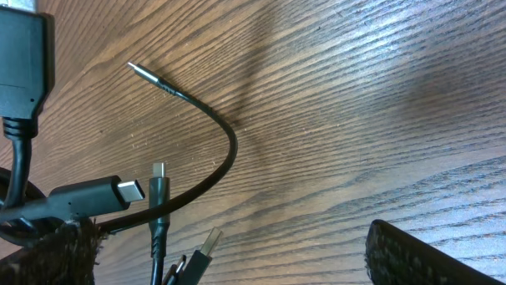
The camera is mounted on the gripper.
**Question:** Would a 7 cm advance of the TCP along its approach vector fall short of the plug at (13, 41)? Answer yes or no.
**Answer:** No.

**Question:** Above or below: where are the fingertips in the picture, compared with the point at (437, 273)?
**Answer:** Above.

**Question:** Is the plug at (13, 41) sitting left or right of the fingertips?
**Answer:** Left.

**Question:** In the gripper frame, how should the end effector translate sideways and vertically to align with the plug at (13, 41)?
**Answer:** Left: 9.1 cm, up: 6.0 cm.

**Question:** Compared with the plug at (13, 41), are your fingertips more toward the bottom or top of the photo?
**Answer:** Bottom.

